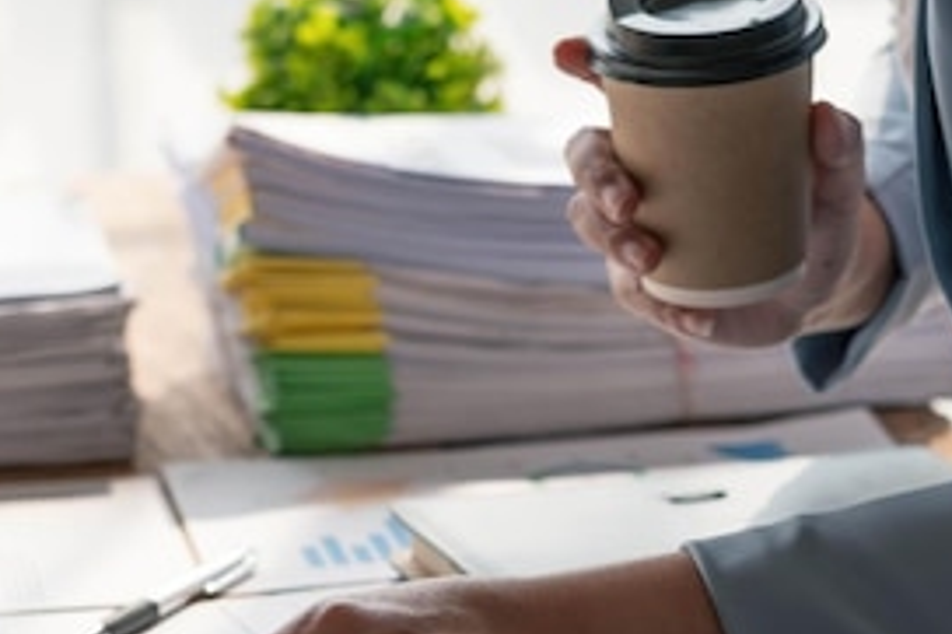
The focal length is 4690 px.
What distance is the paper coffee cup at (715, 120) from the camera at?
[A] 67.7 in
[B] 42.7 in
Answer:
A
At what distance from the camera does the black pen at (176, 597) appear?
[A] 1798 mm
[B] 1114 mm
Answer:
A
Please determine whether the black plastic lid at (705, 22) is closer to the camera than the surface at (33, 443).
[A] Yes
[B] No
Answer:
A
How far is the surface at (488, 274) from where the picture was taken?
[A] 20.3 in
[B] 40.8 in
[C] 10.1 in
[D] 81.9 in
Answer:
D
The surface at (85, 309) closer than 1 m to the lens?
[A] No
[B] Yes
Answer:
A
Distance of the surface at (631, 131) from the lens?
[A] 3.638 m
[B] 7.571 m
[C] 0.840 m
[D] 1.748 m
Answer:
D
